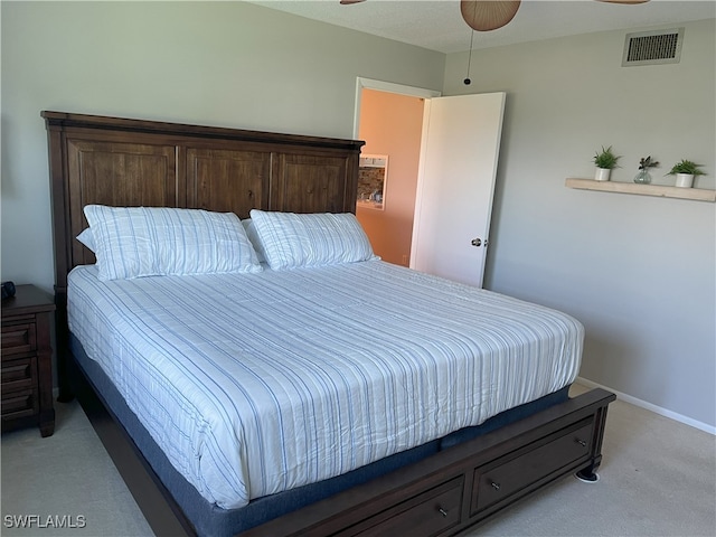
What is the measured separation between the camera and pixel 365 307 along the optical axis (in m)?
2.41

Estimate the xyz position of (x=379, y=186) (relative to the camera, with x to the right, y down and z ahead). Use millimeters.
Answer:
(249, -938, 5953)

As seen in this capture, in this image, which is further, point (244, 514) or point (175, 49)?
point (175, 49)

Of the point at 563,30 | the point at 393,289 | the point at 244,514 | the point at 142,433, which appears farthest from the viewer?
the point at 563,30

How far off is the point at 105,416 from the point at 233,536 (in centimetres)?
110

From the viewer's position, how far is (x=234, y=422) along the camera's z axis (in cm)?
140

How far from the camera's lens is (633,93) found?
10.9 feet

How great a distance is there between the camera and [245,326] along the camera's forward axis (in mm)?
2029

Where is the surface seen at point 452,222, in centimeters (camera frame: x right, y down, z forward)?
(77, -38, 425)

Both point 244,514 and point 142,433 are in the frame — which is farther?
point 142,433

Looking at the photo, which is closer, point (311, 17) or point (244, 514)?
point (244, 514)

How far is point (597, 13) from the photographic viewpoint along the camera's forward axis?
10.1 feet

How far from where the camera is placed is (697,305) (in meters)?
3.14

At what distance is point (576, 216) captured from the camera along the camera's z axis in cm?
367

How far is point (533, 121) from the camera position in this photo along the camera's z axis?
12.7 ft

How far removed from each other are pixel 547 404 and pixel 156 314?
1.77 m

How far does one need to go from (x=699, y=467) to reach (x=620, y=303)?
1092 millimetres

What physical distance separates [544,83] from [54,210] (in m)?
3.30

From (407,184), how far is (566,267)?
7.46ft

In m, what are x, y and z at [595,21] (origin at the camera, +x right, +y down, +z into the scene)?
(1.48, -1.53, 3.24)

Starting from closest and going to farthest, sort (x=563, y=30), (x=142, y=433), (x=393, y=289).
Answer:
(x=142, y=433)
(x=393, y=289)
(x=563, y=30)

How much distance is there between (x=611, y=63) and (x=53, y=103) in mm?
3358

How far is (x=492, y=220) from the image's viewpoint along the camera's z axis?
4211mm
